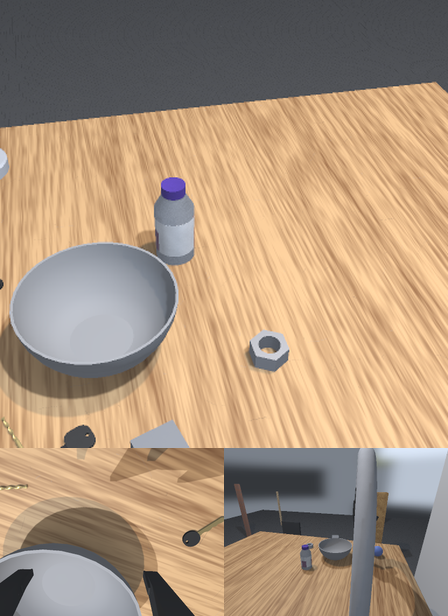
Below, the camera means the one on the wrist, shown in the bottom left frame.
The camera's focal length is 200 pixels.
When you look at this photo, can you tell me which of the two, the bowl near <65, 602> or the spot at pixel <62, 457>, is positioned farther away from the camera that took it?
The bowl near <65, 602>
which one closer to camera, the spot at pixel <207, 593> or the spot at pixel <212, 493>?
The spot at pixel <212, 493>
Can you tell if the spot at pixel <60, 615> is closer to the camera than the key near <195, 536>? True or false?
False
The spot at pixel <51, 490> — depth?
About 0.216 m
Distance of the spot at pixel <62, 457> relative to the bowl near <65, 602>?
About 0.188 m
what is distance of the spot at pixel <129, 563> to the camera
About 0.251 m
